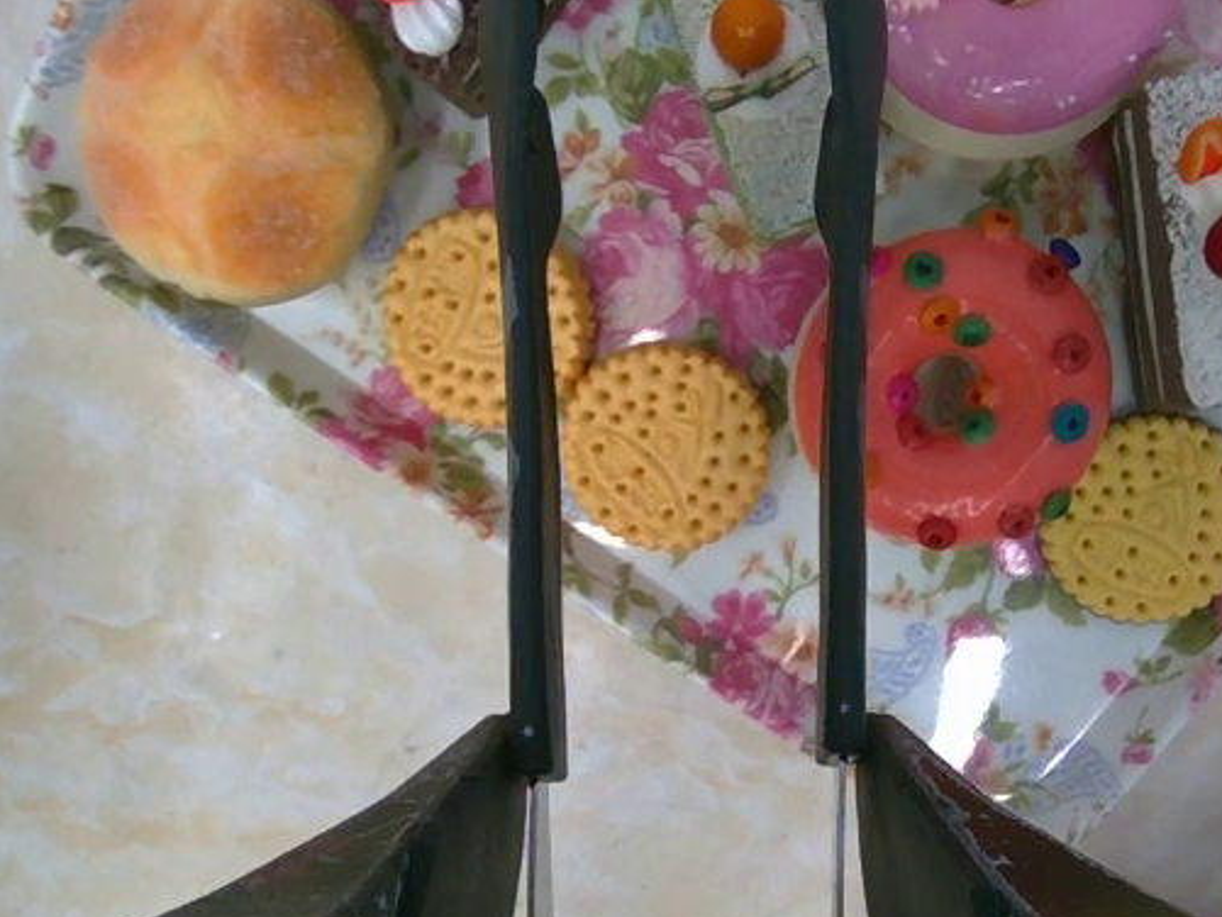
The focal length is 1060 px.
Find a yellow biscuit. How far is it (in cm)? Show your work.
Pixel: (1147, 545)
Endpoints: (1099, 613), (1218, 434)
Apparent size = √((1218 − 1099)² + (613 − 434)²) = 215 px
Real size ≈ 4.8 cm
Depth = focal length × real size ÷ apparent size = 1060 × 4.8 ÷ 215 = 23.7 cm
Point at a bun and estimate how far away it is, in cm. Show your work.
Pixel: (235, 115)
Endpoints: (84, 149), (391, 149)
Apparent size = 391 − 84 = 307 px
Real size ≈ 6.2 cm
Depth = focal length × real size ÷ apparent size = 1060 × 6.2 ÷ 307 = 21.4 cm
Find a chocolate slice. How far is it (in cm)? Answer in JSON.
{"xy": [450, 74], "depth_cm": 21.4}
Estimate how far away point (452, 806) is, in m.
0.105
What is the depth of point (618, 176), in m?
0.235
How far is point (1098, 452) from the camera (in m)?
0.238
